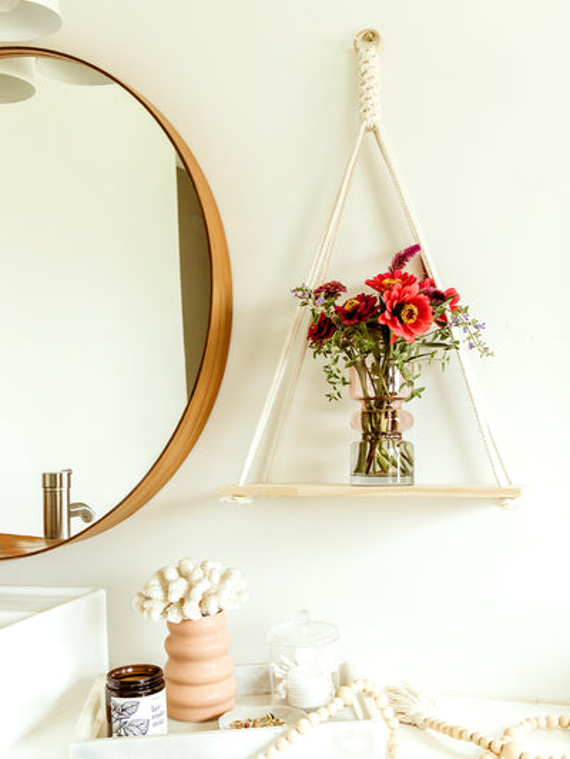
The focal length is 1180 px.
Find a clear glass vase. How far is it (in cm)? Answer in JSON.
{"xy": [379, 427], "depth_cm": 159.8}
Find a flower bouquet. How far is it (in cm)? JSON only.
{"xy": [386, 353], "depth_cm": 159.6}
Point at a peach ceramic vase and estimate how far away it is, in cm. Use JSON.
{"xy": [198, 669], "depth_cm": 156.8}
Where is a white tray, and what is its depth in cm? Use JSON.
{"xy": [232, 744], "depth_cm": 144.4}
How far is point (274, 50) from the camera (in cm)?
177.7
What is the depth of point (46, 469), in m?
1.812
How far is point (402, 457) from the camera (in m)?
1.591
